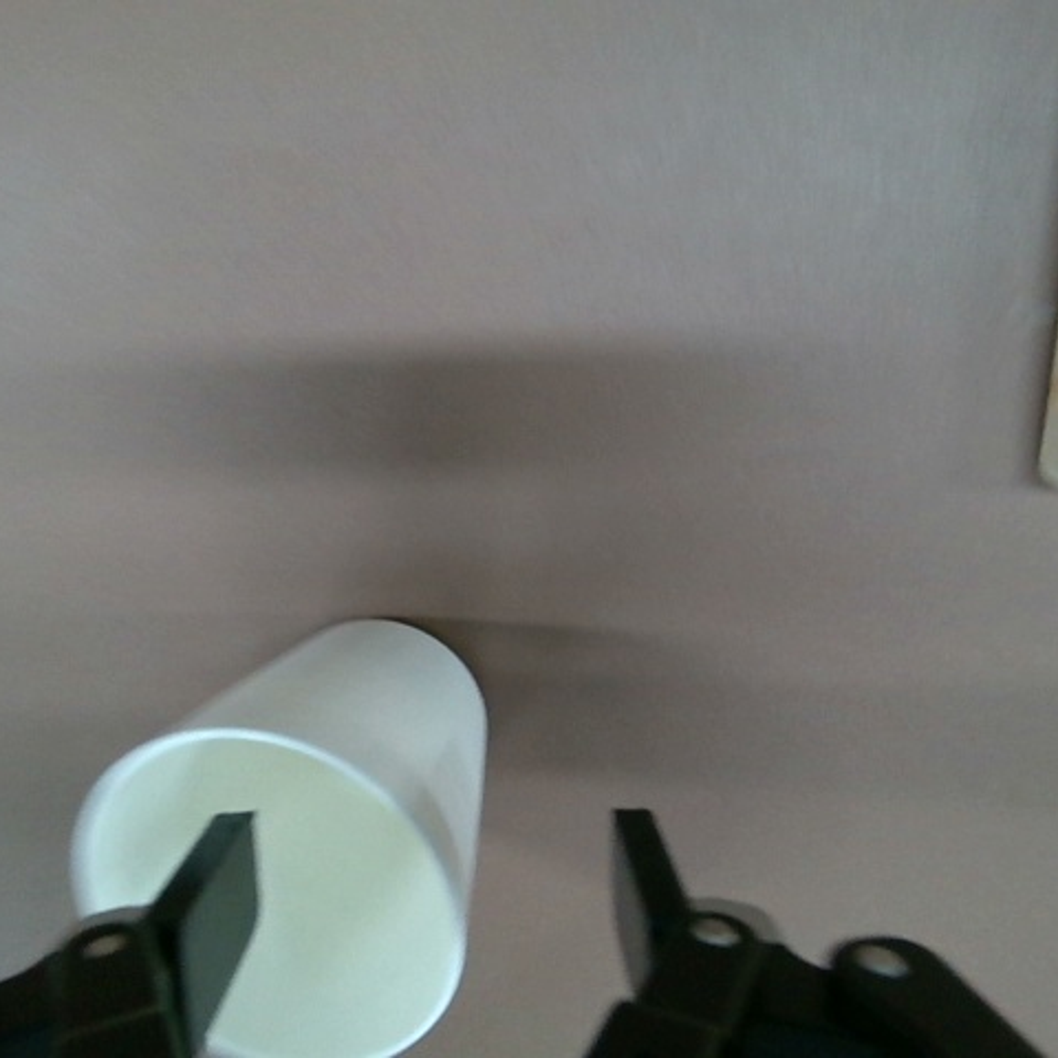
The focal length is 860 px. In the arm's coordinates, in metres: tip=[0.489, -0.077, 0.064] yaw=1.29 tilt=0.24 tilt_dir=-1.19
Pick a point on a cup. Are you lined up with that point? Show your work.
Cup: at (349, 743)
Spot straight below the gripper: (439, 829)
Gap right in the image: about -0.014 m
Gap up in the image: about 0.023 m
Image right, in the arm's axes = (cos(yaw), sin(yaw)) = (cos(1.29), sin(1.29)) = (0.277, 0.961)
Image up, in the arm's axes = (-sin(yaw), cos(yaw)) = (-0.961, 0.277)
Move = gap right * image right + gap up * image up = -0.014 * (0.277, 0.961) + 0.023 * (-0.961, 0.277) = (-0.026, -0.007) m
New position = tip + move = (0.489, -0.077) + (-0.026, -0.007) = (0.463, -0.084) m
Distance to move = sqrt((-0.026)^2 + (-0.007)^2) = 0.027 m
Lined up (within 0.02 m)? 0.027 >= 0.02, so no
